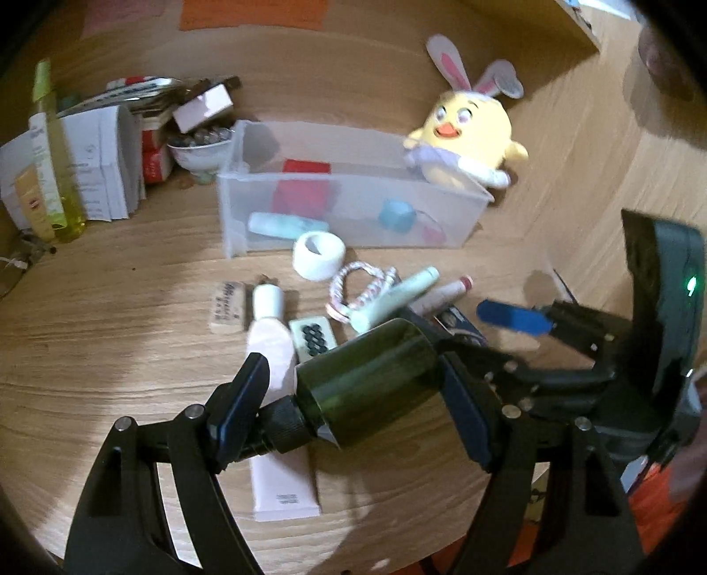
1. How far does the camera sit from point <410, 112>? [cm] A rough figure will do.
~40 cm
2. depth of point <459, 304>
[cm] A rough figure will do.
~23 cm
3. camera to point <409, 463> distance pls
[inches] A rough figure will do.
~5 in
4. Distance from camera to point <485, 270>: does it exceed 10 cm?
Yep
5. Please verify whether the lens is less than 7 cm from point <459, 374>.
Nope
